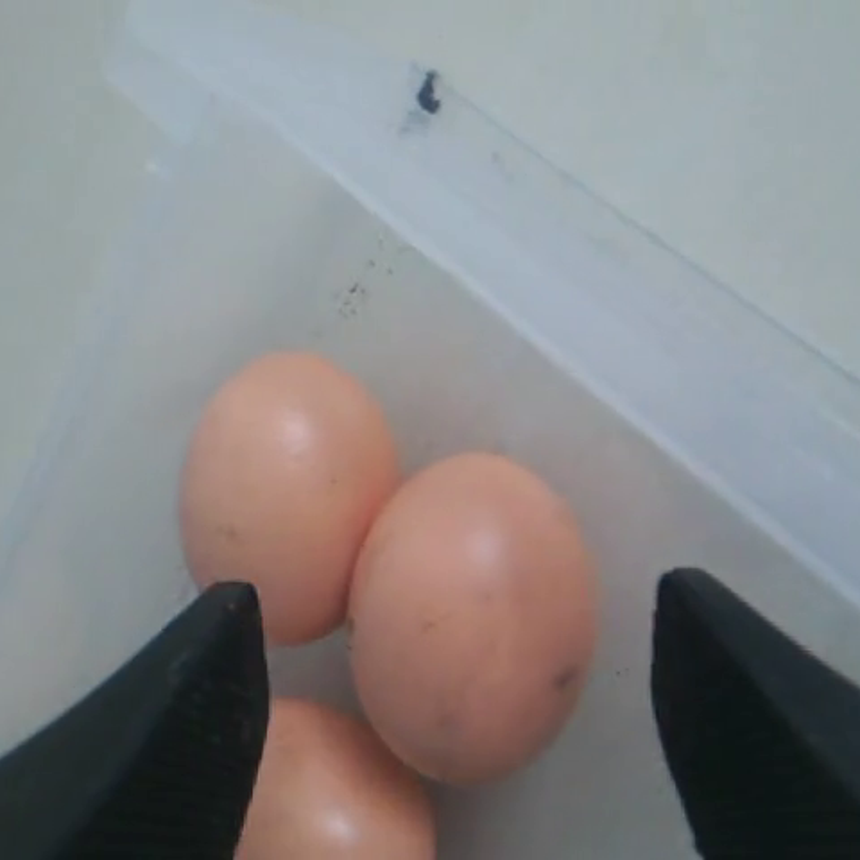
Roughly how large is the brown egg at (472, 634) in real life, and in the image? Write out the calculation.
True size ≈ 5.1 cm
Endpoints: (472, 454), (472, 782)
Size in the image = 782 − 454 = 328 px
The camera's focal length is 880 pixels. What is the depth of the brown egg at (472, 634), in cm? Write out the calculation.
Depth = focal length × true size ÷ size in the image = 880 × 5.1 ÷ 328 = 13.7 cm
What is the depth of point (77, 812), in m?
0.067
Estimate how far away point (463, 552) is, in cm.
13.1
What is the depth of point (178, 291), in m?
0.234
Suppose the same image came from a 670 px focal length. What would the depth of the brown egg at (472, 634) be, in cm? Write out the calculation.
Depth = focal length × true size ÷ size in the image = 670 × 5.1 ÷ 328 = 10.4 cm
